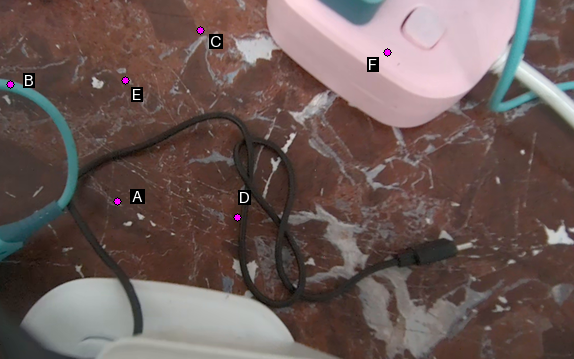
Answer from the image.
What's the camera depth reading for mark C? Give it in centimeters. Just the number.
17.6

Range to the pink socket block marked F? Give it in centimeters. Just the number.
15.2

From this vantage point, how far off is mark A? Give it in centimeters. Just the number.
14.6

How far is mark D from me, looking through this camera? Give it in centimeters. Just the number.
15.5

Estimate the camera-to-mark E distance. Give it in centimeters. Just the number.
16.2

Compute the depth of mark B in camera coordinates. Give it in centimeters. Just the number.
14.2

